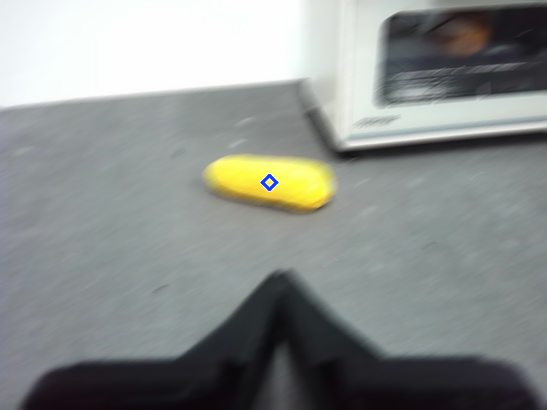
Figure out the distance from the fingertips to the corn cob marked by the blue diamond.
9.7 in.
